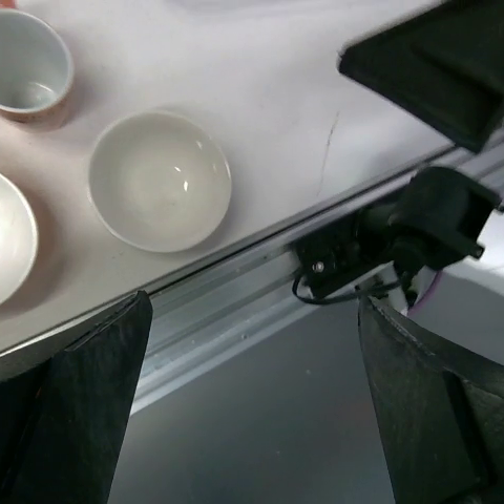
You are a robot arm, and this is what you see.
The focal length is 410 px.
1. Sorting detections by x descending, would the mug come after or before an object sitting exactly at the image centre? Return JSON.
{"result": "after"}
2. Would the mug sit on the right once the photo is rotated through 180 degrees? Return JSON.
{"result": "yes"}
